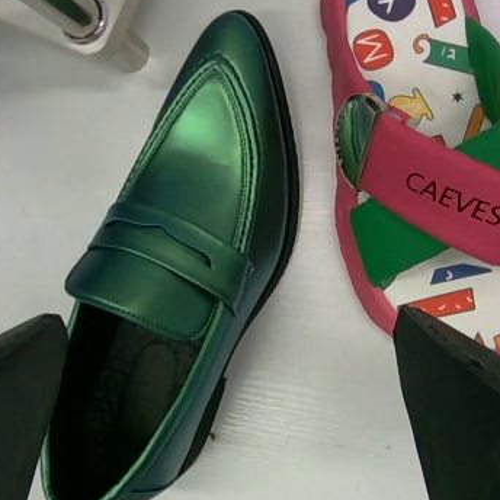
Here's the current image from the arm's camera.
Question: sideways move needed to align with the flip-flop near x=438, y=192, in centimeters?
Answer: right 9.4 cm

Question: If the hand keeps moving straight where it points, how far until the fingertips are level with the flip-flop near x=438, y=192, in centimeters?
Answer: 11.1 cm

Question: What distance lies between the glossy green loafer near x=185, y=257 and the tips of the gripper, in centimeters?
Answer: 16.0 cm

